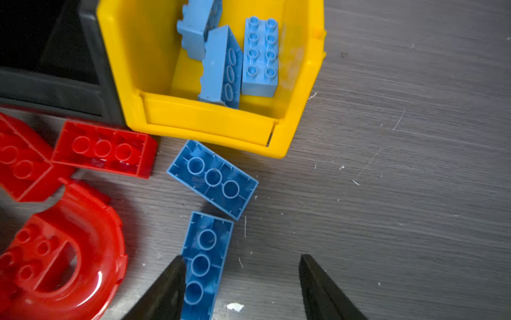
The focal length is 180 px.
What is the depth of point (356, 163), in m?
0.172
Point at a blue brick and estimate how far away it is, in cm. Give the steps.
Position in the image: (199, 168)
Edge pixels: (178, 154), (248, 201)
Size in pixels = sqrt((248 - 178)^2 + (201 - 154)^2) = 84 px
Real size ≈ 6.3 cm
Depth = focal length * real size / size in pixels = 180 * 6.3 / 84 = 13.5 cm
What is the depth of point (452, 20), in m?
0.218
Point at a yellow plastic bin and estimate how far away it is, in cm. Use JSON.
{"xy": [157, 76], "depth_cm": 14.0}
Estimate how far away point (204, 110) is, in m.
0.123
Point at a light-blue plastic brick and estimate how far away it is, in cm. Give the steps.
Position in the image: (259, 81)
Edge pixels: (243, 55), (278, 57)
Size in pixels = sqrt((278 - 243)^2 + (57 - 55)^2) = 35 px
Real size ≈ 3.1 cm
Depth = focal length * real size / size in pixels = 180 * 3.1 / 35 = 15.9 cm
